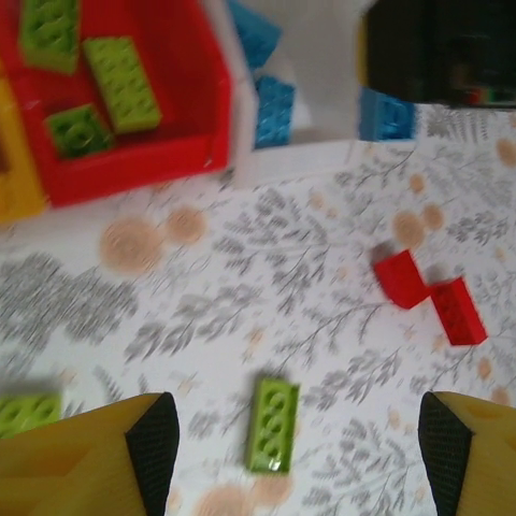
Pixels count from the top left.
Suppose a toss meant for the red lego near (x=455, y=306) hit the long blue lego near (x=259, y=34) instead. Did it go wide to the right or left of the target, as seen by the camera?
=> Left.
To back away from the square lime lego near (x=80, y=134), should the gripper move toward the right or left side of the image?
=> Right.
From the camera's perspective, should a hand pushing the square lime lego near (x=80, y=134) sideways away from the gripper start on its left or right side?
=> Right.
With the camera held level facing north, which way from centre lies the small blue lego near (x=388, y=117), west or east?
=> East.
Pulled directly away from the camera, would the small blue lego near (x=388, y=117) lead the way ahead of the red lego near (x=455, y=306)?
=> No.
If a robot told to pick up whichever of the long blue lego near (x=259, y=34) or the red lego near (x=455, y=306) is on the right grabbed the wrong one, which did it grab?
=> The long blue lego.
